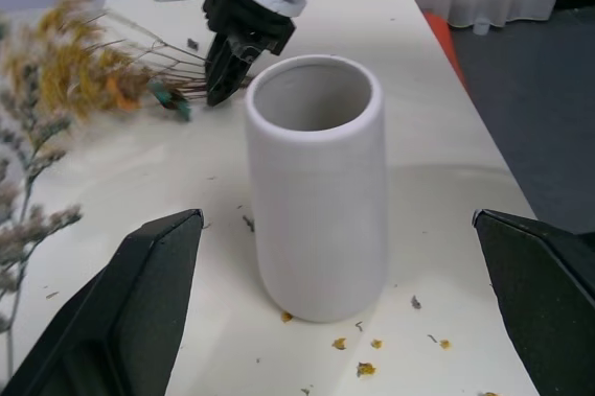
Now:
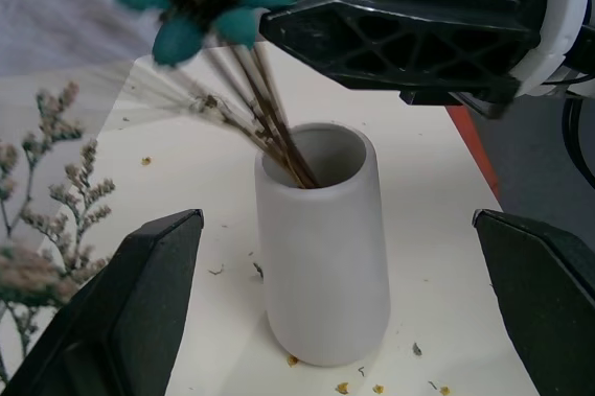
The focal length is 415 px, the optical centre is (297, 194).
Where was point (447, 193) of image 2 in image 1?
[446, 142]
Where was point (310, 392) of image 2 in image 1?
[305, 349]
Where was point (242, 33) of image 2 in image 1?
moved
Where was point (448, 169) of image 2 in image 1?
[446, 116]
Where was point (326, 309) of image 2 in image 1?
[325, 265]
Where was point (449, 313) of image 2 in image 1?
[449, 266]
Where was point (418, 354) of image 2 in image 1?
[417, 307]
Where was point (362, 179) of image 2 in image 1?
[368, 120]
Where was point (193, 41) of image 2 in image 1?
moved
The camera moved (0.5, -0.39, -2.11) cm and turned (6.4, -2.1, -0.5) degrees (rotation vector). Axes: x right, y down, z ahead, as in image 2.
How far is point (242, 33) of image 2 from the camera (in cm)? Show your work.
In image 1: it moved, so can't triangulate
Estimated depth ≈ 9.8 cm
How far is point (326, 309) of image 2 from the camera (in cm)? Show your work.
In image 1: (325, 265)
Lens distortion: small
Without the rotation = (325, 265) rotated by (-6.4, 2.1, 0.5) degrees = (340, 314)
Shift in x = 340 − 326 = 14 px
Pixels from centre = 340 − 297 = 43 px
Depth = (focal length × move right − pixels from centre × move ahead) / shift = (415 × 0.5 − 43 × (-2.11)) / 14 = (207.5 − (-90.73)) / 14 = 298.23 / 14 = 21.3 cm
